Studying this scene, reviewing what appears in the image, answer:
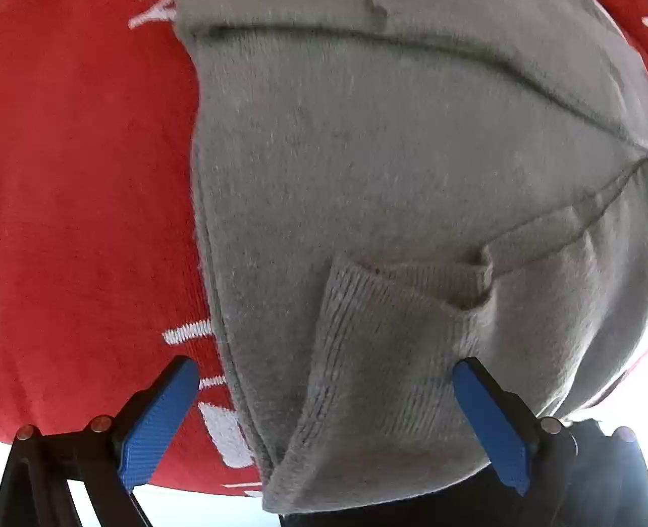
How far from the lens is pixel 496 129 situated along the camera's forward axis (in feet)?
0.39

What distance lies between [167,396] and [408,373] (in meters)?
0.09

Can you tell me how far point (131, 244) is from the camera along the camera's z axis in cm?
10.5

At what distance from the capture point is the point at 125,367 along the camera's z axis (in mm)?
108

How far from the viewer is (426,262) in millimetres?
118

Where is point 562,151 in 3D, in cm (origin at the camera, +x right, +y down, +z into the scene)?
(13.3, -6.3, 12.6)

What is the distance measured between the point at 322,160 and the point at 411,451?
0.420 ft

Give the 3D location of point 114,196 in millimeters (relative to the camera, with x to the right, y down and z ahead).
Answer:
(-85, -28, 103)

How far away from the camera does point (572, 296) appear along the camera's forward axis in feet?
0.40

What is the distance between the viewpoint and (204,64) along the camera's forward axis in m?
0.10

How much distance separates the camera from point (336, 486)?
11.3 cm

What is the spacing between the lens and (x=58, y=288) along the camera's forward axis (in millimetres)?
101

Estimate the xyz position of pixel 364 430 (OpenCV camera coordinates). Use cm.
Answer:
(1.7, 7.0, 11.6)

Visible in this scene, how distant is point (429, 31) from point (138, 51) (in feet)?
0.43

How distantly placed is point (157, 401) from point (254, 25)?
0.469 ft

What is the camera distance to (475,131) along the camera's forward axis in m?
0.12

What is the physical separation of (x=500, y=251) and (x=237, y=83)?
5.12 inches

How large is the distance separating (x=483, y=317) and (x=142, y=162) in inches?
5.93
